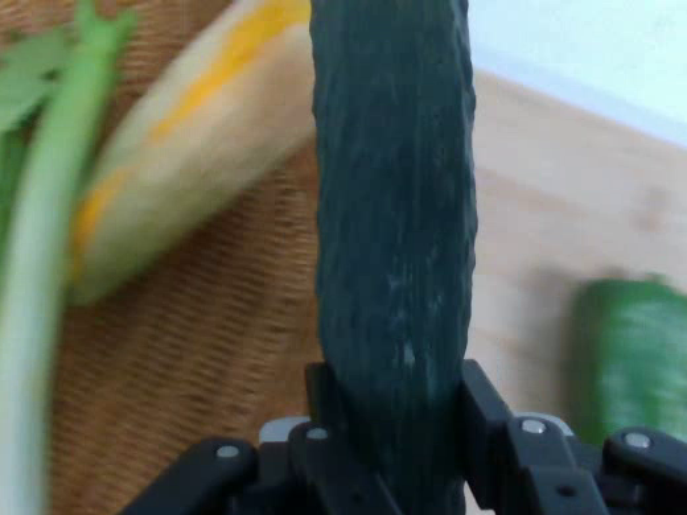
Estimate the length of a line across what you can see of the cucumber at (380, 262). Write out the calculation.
Physical size ≈ 3.5 cm
Endpoints: (318, 263), (474, 261)
Apparent size = √((474 - 318)² + (263 - 261)²) = 156 px
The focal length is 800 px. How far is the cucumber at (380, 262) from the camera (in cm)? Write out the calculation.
Depth = focal length × physical size / apparent size = 800 × 3.5 / 156 = 17.9 cm
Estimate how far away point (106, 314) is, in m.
0.38
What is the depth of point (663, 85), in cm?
37.1
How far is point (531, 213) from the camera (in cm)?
36.8
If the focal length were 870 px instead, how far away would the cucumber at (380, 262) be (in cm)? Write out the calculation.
Depth = focal length × physical size / apparent size = 870 × 3.5 / 156 = 19.5 cm
